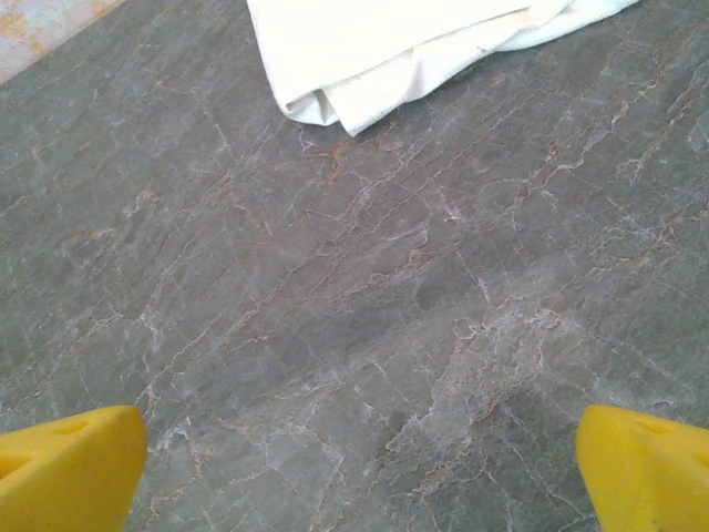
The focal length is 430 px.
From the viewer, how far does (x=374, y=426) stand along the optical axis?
0.200 m

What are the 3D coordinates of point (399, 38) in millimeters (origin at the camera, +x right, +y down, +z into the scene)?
(22, -120, 231)

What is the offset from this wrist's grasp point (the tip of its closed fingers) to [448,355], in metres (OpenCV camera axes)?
(0.041, 0.008, 0.107)

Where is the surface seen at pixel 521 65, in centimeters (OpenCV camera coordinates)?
(8.9, -10.8, 23.7)

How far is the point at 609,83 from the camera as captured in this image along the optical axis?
0.218m

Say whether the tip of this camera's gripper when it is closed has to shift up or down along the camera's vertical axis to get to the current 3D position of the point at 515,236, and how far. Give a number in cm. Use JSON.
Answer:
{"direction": "up", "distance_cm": 4.8}

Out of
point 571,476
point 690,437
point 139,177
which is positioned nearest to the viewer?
point 690,437

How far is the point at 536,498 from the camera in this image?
0.564ft

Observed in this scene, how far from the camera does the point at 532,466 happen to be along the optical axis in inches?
6.93

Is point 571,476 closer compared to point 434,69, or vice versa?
point 571,476

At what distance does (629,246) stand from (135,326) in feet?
0.879

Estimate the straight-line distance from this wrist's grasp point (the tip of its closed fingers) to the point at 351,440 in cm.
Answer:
11.7

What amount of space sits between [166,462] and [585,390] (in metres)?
0.207

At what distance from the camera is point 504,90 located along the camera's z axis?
23.5cm

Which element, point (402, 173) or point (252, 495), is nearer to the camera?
point (252, 495)

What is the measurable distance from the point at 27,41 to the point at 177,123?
8.39 inches

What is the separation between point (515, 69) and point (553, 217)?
0.300ft

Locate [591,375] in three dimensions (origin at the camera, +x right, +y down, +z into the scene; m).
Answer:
(0.097, 0.047, 0.180)

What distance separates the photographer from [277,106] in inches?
11.07

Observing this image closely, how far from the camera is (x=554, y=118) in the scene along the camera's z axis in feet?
0.726

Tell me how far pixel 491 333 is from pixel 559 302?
3.3 cm

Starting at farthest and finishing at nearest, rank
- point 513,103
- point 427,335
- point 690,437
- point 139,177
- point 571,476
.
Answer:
1. point 139,177
2. point 513,103
3. point 427,335
4. point 571,476
5. point 690,437

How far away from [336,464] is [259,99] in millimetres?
228

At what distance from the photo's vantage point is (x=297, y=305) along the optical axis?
0.231 m

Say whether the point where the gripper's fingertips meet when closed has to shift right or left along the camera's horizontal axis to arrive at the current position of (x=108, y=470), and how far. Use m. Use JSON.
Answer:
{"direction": "left", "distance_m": 0.048}

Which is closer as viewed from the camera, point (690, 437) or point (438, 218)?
point (690, 437)

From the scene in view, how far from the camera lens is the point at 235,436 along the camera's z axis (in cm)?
21.8
